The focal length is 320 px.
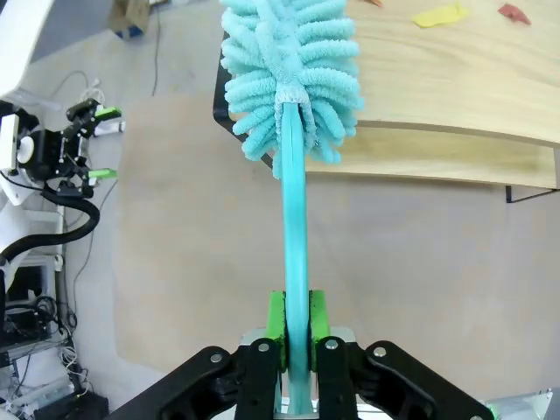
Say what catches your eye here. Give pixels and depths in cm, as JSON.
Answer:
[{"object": "top board", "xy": [456, 79], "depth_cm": 17.9}]

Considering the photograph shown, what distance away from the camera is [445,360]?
454mm

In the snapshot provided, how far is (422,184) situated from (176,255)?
0.479 metres

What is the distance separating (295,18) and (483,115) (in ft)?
0.463

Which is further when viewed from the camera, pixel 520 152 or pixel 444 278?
pixel 444 278

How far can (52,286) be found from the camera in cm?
175.5

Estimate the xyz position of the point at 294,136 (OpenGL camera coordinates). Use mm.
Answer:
(9, 32, -122)

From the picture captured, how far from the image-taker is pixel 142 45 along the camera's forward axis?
1593mm

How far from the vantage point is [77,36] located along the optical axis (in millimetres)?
1784

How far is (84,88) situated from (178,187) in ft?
5.617

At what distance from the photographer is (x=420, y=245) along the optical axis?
48.2cm

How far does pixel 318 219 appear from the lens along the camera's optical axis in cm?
53.8

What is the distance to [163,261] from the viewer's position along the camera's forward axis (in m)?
0.632

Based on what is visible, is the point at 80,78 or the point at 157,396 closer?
the point at 157,396

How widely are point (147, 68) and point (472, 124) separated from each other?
5.899 ft

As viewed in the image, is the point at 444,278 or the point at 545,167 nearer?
the point at 545,167

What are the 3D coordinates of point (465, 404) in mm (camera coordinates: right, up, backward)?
(55, -52, -67)

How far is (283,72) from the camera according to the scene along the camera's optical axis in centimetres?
12.1
